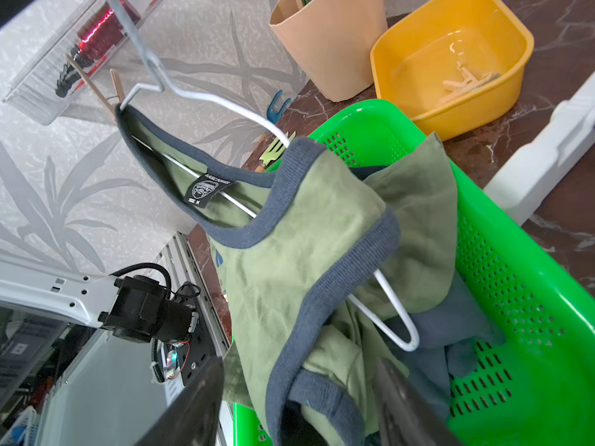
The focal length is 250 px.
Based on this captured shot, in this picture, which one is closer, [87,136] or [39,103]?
[39,103]

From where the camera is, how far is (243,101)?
678mm

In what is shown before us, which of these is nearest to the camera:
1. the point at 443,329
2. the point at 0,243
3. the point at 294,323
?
the point at 294,323

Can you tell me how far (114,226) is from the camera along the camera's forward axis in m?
0.63

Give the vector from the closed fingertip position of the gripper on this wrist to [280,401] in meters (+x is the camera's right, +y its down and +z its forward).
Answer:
(-0.010, 0.052, 0.059)

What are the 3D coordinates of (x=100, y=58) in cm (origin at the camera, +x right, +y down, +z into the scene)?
(-34.0, -26.6, 43.3)

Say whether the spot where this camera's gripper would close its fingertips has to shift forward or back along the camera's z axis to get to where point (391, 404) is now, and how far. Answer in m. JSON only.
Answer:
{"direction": "back", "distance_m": 0.022}

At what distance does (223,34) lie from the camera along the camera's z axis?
0.60m

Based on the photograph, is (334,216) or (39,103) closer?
(334,216)

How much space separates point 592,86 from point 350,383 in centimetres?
33.2

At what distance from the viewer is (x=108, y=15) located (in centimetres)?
41.9

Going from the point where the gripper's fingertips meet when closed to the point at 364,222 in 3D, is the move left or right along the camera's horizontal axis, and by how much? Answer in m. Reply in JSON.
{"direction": "right", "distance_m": 0.032}

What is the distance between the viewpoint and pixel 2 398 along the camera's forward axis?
1668mm

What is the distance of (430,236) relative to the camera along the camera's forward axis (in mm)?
202

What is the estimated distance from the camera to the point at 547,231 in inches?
9.34

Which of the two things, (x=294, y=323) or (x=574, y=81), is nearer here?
(x=294, y=323)

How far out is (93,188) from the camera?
58.1 centimetres

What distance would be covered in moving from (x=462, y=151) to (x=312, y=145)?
28.6 centimetres

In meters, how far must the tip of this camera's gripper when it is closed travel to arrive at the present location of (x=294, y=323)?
0.06

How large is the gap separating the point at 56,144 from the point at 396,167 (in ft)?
2.18

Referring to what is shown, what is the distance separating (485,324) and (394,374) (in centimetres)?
15.3

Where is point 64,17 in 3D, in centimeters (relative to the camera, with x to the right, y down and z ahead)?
(-42.9, -35.4, 46.1)

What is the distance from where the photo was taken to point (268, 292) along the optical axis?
16.3 cm

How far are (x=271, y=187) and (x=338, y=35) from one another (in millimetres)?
386

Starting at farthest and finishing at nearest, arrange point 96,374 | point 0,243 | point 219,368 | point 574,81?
point 96,374
point 0,243
point 574,81
point 219,368

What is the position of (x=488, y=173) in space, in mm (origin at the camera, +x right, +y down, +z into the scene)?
(223, -54, 294)

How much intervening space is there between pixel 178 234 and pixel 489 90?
72.0cm
